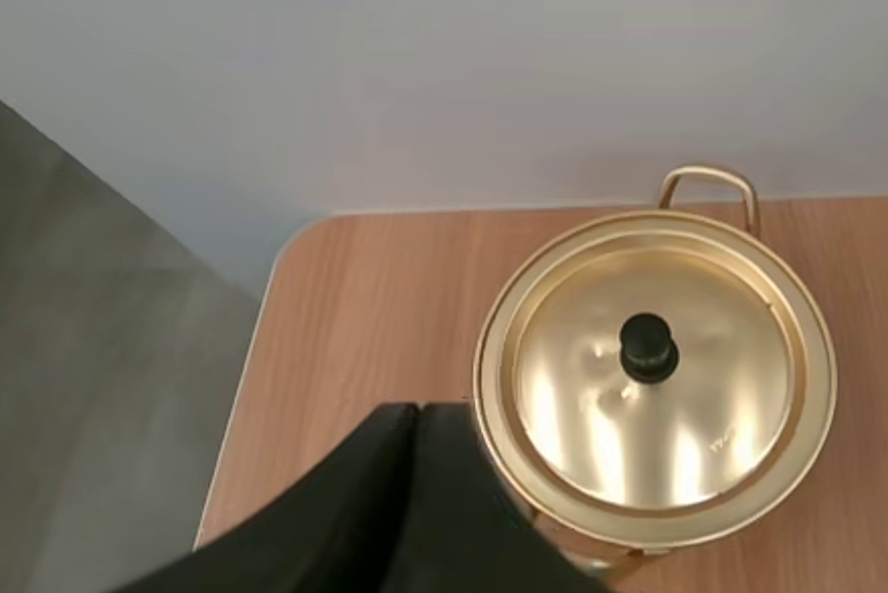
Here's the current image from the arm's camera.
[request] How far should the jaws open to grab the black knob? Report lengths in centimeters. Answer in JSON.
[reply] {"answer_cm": 2.6}
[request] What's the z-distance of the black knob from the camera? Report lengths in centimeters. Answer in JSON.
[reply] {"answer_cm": 34.9}
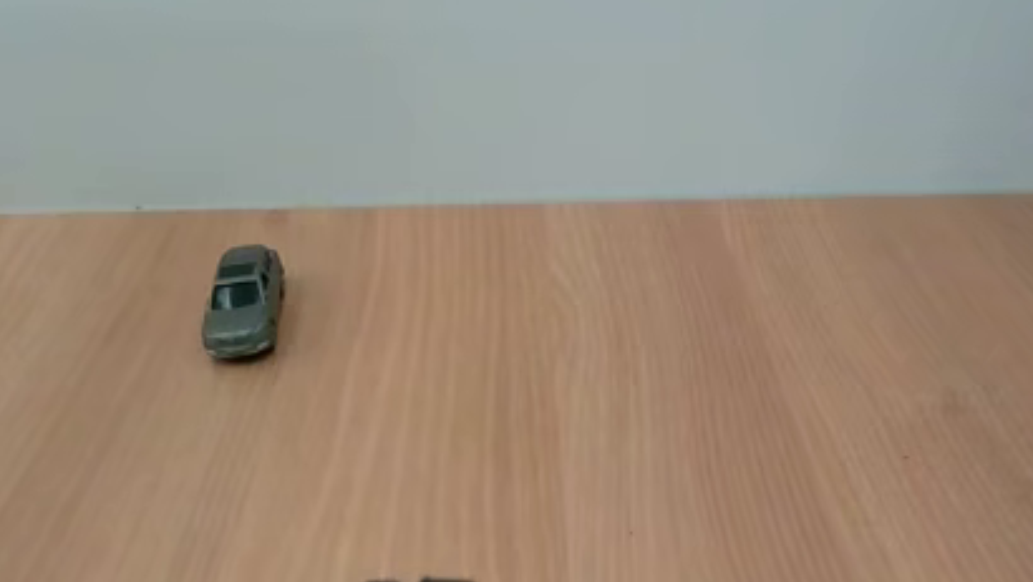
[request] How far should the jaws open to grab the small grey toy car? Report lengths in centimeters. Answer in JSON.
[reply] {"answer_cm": 2.8}
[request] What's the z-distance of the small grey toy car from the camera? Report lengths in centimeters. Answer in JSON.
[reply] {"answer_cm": 38.4}
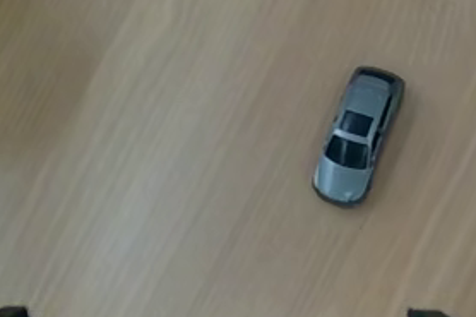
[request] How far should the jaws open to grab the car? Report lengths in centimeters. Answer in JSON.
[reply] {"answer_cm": 2.5}
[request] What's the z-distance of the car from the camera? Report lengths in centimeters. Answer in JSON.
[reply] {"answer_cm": 30.3}
